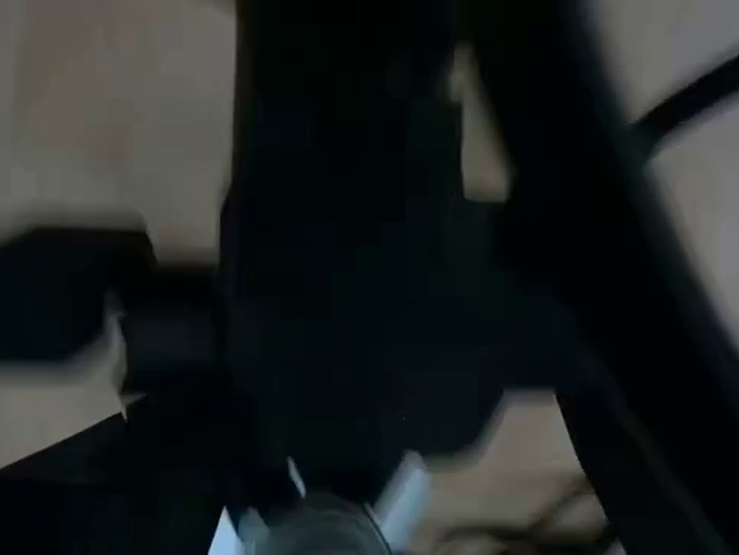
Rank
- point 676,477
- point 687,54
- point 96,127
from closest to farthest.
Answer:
point 676,477 < point 96,127 < point 687,54

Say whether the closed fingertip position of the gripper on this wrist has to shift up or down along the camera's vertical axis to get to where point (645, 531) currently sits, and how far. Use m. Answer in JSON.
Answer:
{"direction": "down", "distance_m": 0.020}

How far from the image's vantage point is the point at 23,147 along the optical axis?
189 millimetres

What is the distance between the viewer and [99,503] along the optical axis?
53 millimetres

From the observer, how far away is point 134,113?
0.195 meters

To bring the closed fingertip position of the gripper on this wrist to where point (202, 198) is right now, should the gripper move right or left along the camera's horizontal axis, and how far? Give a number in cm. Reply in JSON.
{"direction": "left", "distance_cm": 7.6}

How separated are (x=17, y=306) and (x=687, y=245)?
0.887 ft

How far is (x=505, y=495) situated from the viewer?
9.32 inches

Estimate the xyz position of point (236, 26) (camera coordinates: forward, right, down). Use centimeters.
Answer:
(19.7, -5.3, -10.0)

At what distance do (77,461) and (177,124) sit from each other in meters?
0.168

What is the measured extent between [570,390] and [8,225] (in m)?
0.206

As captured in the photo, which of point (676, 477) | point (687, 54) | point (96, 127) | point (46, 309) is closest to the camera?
point (676, 477)

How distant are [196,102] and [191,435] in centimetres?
16.3

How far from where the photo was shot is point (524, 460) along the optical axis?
23.7cm

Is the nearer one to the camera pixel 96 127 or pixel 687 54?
pixel 96 127

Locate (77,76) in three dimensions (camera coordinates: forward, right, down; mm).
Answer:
(190, -114, -78)

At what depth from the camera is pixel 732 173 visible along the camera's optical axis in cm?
24.5

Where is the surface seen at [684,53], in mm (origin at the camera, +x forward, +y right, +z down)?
(236, 147, -105)

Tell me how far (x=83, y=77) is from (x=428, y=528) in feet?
0.792

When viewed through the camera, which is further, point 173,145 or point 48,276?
point 173,145

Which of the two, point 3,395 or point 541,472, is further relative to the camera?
point 541,472

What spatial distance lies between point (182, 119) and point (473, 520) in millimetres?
219

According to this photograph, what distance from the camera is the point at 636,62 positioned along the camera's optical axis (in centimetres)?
23.2

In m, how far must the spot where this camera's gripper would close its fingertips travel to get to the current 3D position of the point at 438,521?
0.156

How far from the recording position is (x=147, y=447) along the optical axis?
0.209ft

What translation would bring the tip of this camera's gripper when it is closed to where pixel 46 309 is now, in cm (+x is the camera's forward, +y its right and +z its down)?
(0.7, -8.4, -1.1)

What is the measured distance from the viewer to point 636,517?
0.080m
